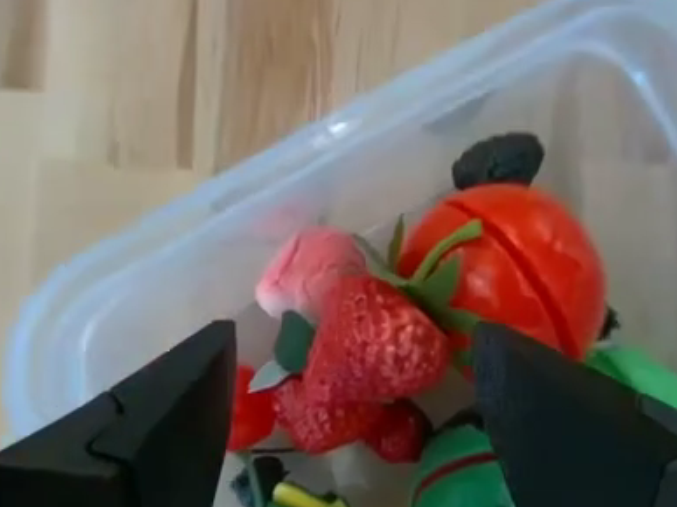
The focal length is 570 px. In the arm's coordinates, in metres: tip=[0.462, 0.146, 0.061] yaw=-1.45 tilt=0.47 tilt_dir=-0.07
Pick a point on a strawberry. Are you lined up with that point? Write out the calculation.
Strawberry: pixel (366, 343)
Going straight down, the gripper lands at: (354, 347)
Offset right in the image ~ 0.003 m
Offset up in the image ~ 0.001 m
Image right, in the arm's axes = (cos(yaw), sin(yaw)) = (cos(-1.45), sin(-1.45)) = (0.121, -0.993)
Image up, in the arm's axes = (-sin(yaw), cos(yaw)) = (0.993, 0.121)
Move = offset right * image right + offset up * image up = 0.003 * (0.121, -0.993) + 0.001 * (0.993, 0.121) = (0.001, -0.003) m
New position = tip + move = (0.462, 0.146) + (0.001, -0.003) = (0.463, 0.143) m
Length of the move = sqrt(0.001**2 + (-0.003)**2) = 0.003 m
Lined up (within 0.02 m)? 0.003 < 0.02, so yes
